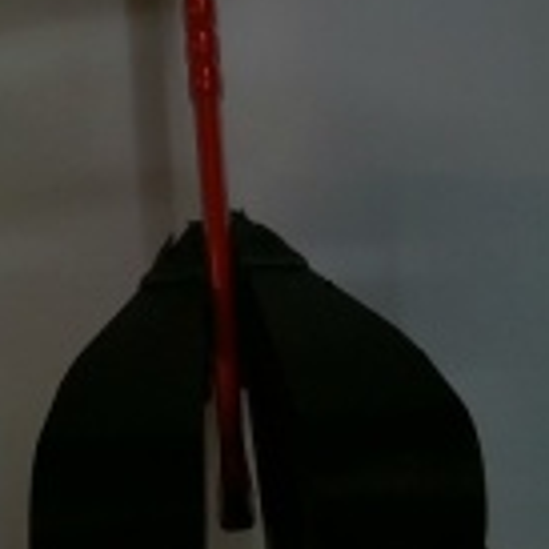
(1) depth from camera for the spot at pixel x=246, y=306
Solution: 11.2cm
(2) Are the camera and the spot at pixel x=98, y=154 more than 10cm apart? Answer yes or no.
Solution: yes
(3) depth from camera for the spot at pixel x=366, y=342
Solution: 9.2cm
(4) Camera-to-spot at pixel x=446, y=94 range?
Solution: 17.0cm
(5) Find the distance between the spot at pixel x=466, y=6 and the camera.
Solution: 16.7cm
